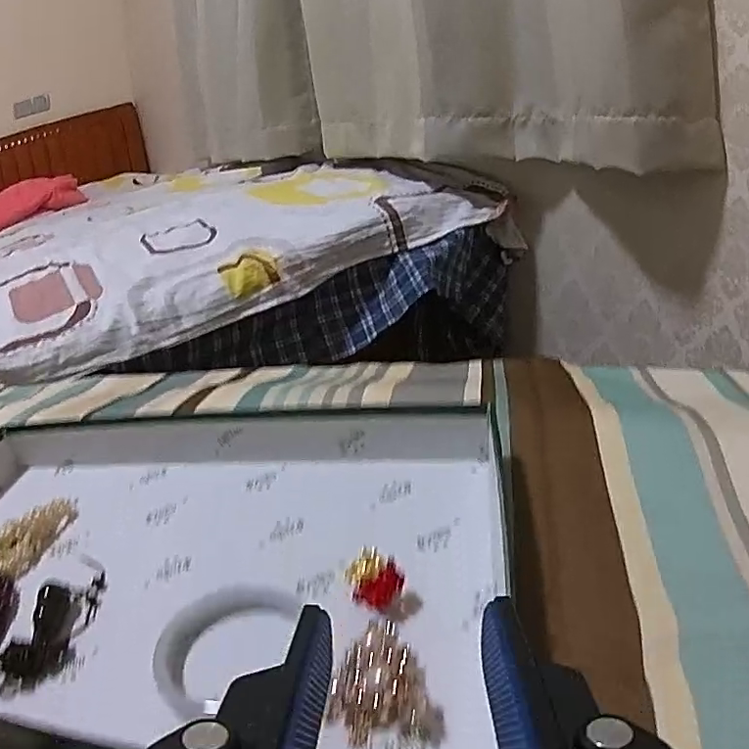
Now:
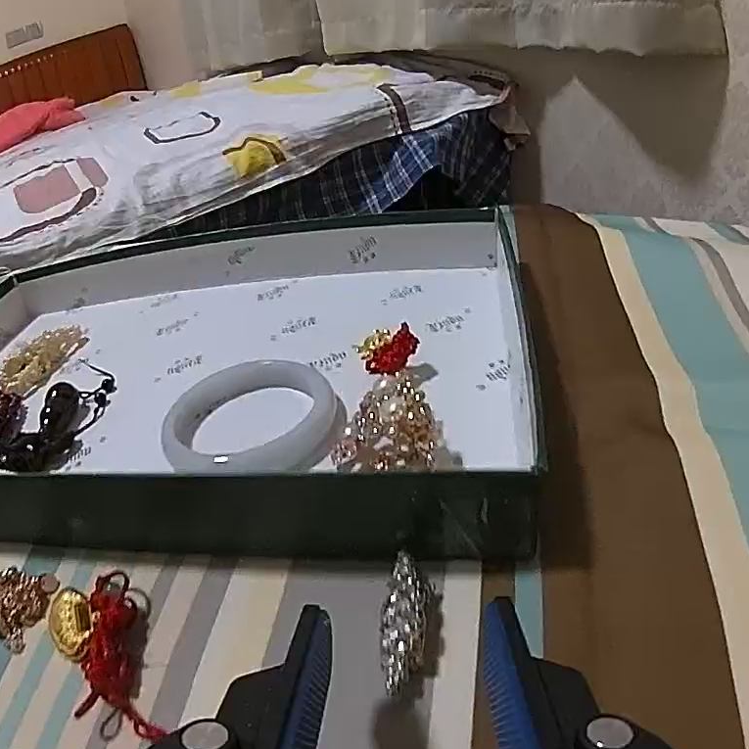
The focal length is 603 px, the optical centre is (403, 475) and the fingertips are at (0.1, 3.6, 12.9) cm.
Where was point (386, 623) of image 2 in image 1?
out of view
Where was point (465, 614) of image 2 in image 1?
out of view
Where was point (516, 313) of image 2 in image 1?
[504, 529]
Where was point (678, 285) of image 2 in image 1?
[671, 484]
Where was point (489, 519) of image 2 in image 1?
out of view
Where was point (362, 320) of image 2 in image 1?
[350, 531]
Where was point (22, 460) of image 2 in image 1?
[17, 668]
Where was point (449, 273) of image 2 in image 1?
[440, 468]
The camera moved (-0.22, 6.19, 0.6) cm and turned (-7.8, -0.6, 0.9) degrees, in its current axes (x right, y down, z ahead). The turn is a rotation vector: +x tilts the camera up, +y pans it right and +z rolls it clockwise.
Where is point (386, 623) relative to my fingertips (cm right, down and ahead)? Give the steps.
Same point in image 1: out of view, so can't triangulate
Depth: about 15.4 cm
Right of the camera = (x - centre x) * depth / focal length = (386 - 403) * 15.4 / 603 = -0.4 cm
Down from the camera = (y - centre y) * depth / focal length = (623 - 475) * 15.4 / 603 = 3.8 cm
Offset = (right, down, depth) - fingertips = (-0.4, 3.8, 15.4) - (0.1, 3.6, 12.9) = (-0.5, 0.2, 2.5) cm
If I closed now, would that point be between the fingertips? no
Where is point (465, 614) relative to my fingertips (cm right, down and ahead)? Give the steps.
Same point in image 1: out of view, so can't triangulate
Depth: about 15.8 cm
Right of the camera = (x - centre x) * depth / focal length = (465 - 403) * 15.8 / 603 = 1.6 cm
Down from the camera = (y - centre y) * depth / focal length = (614 - 475) * 15.8 / 603 = 3.6 cm
Offset = (right, down, depth) - fingertips = (1.6, 3.6, 15.8) - (0.1, 3.6, 12.9) = (1.5, 0.0, 2.9) cm
If I closed now, would that point be between the fingertips? no
